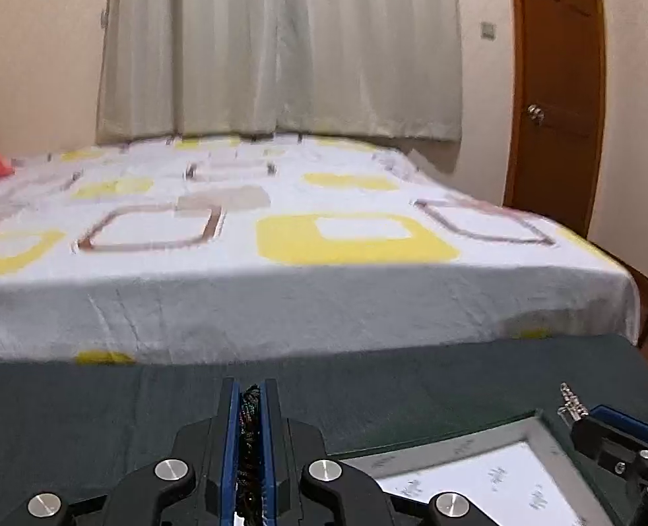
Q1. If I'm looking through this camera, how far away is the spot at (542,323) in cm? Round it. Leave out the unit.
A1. 52

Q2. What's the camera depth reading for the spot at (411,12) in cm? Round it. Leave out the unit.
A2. 159

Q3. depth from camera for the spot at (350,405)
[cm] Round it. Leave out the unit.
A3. 37

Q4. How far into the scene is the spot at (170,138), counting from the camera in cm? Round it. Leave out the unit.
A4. 164

